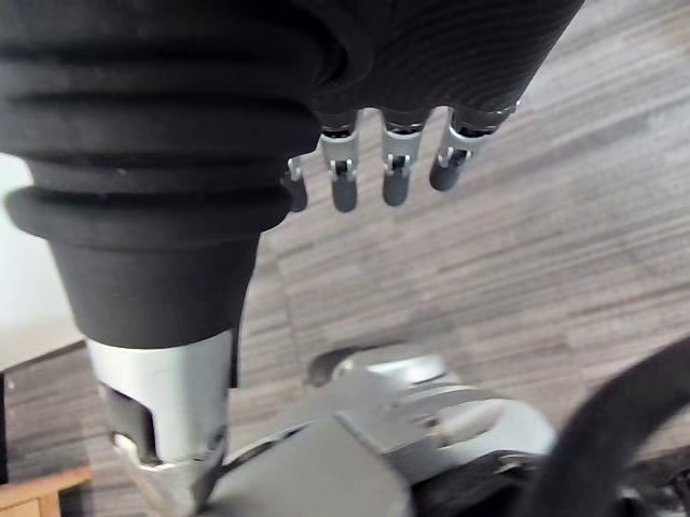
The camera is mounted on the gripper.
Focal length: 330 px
Operator: Depth-wise, how much farther is the spot at pixel (46, 425) than the spot at pixel (276, 404) in inches? Round it.
Robot: 8 in
Operator: Depth-wise, how much farther is the spot at pixel (642, 164) than the spot at pixel (491, 16) in inches? Round it.
Robot: 17 in
Operator: Depth-wise, how much farther is the spot at pixel (520, 240) than the spot at pixel (105, 61) in inches? Round it.
Robot: 20 in
Operator: Give the depth of the spot at pixel (516, 406) relative to the camera. Measure in inches. Round it.
Robot: 7 in
Operator: The spot at pixel (491, 16) from the spot at pixel (516, 406), distance in inches? Round it.
Robot: 8 in
Operator: Work out how far the spot at pixel (46, 425) is from the spot at pixel (520, 240). Measure in inches. Round it.
Robot: 49 in
